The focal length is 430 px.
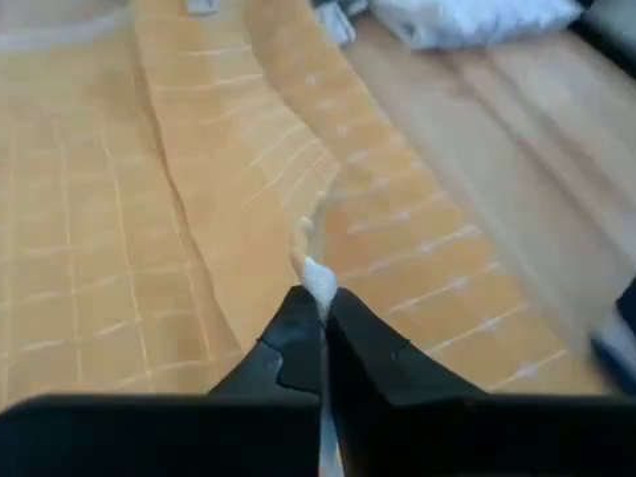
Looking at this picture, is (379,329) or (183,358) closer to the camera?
(379,329)

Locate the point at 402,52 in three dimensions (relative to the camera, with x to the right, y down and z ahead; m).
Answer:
(0.089, -0.200, 0.473)

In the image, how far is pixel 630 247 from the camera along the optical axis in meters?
0.339

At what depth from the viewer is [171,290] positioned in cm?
24.7

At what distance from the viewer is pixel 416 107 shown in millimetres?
411

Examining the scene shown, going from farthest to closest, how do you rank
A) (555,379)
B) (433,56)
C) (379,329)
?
1. (433,56)
2. (555,379)
3. (379,329)

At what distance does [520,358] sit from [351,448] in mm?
216

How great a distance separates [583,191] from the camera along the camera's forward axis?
0.372 m

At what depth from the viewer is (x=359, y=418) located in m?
0.074

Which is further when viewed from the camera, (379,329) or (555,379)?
(555,379)

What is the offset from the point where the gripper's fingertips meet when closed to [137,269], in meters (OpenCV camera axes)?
(-0.111, 0.000, 0.143)

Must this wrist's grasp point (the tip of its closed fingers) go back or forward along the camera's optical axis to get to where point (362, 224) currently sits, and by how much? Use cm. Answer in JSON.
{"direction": "forward", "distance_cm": 19.5}

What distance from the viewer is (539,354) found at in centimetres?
26.8

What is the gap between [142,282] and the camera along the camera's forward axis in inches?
9.75

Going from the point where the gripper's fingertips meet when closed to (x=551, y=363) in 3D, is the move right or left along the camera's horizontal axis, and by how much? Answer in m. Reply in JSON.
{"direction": "right", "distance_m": 0.136}

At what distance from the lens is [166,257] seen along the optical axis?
259 millimetres

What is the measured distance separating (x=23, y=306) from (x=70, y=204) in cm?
7.7

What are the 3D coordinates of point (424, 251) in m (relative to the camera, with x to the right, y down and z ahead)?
(0.072, 0.009, 0.300)

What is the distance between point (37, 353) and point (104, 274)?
5.5cm

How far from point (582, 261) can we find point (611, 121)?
205 mm

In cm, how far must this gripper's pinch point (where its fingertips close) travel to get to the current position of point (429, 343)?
16.7

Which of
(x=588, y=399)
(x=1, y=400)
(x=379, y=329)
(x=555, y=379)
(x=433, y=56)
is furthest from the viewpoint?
(x=433, y=56)

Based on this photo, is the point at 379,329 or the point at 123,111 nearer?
the point at 379,329

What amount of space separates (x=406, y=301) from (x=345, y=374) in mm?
197

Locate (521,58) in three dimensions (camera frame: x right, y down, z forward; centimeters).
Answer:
(22.6, -20.0, 50.0)

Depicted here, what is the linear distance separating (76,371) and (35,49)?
315 millimetres

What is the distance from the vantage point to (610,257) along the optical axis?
32.9cm
